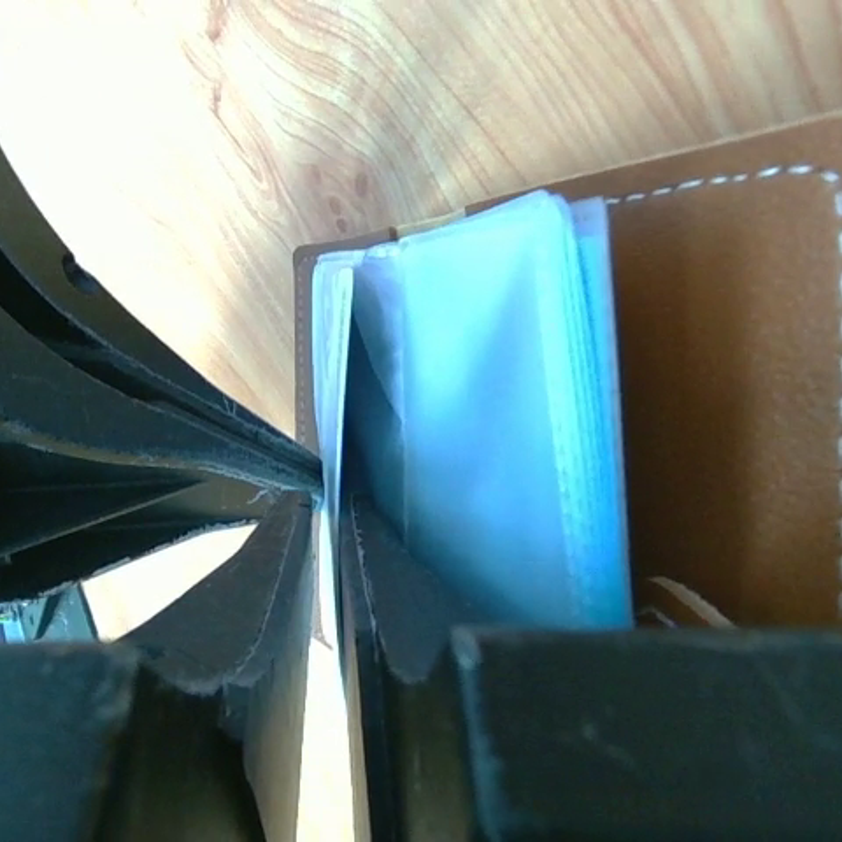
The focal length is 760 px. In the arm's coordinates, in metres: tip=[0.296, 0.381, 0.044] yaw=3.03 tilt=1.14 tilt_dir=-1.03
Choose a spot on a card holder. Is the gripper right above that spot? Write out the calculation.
Card holder: pixel (762, 220)
Where the gripper would land: (417, 490)
Offset right in the image ≈ 0.077 m
Offset up in the image ≈ 0.046 m
Image right, in the arm's axes = (cos(yaw), sin(yaw)) = (cos(3.03), sin(3.03)) = (-0.994, 0.111)
Image up, in the arm's axes = (-sin(yaw), cos(yaw)) = (-0.111, -0.994)
Move = offset right × image right + offset up × image up = 0.077 × (-0.994, 0.111) + 0.046 × (-0.111, -0.994) = (-0.082, -0.037) m
Goal = tip + move = (0.296, 0.381) + (-0.082, -0.037) = (0.214, 0.344) m
Distance to move = √((-0.082)² + (-0.037)²) = 0.090 m
Lined up (within 0.02 m)? 0.090 ≥ 0.02, so no
